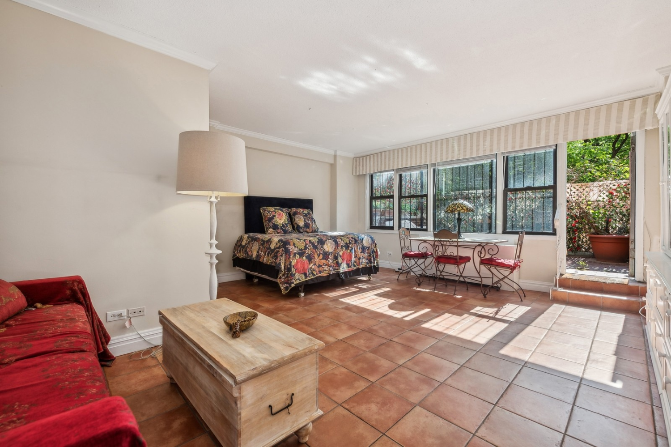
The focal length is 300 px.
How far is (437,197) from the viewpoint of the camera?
5605 mm

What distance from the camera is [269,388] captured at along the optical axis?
1.27 m

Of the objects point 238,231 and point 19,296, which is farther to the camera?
point 238,231

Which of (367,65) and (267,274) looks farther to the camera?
(267,274)

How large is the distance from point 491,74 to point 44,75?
3.71 metres

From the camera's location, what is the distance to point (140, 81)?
2418mm

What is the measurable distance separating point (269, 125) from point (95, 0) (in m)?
2.73

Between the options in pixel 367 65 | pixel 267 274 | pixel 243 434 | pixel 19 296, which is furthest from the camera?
pixel 267 274

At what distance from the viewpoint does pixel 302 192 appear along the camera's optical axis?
5.99 m

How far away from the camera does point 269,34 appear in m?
2.38

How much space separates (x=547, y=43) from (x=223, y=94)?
3.24 m

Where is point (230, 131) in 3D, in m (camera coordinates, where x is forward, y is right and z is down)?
(4.75, -1.68, -1.47)

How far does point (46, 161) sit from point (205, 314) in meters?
1.59

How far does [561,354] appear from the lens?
2.32 meters

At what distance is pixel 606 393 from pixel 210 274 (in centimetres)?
284

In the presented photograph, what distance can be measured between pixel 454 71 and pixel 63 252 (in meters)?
3.61

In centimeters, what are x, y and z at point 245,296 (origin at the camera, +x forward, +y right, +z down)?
(405, -122, 99)

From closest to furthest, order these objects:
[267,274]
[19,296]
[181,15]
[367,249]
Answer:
[19,296] < [181,15] < [267,274] < [367,249]

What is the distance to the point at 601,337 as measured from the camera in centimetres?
265

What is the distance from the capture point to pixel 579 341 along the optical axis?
2.55 m

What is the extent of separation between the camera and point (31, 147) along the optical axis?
2.01m

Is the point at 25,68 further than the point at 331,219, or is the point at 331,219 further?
the point at 331,219

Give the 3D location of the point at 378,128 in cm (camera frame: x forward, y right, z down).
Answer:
(484, 70, -154)
